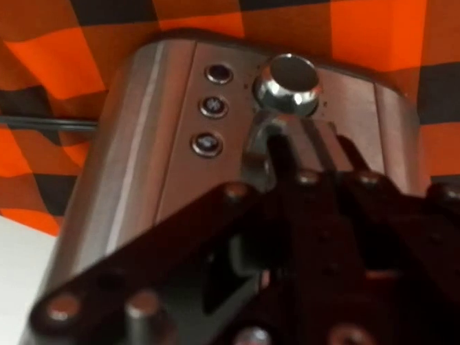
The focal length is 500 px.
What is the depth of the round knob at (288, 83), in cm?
18.3
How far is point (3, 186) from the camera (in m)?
0.34
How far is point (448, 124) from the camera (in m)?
0.25
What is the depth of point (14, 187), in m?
0.34
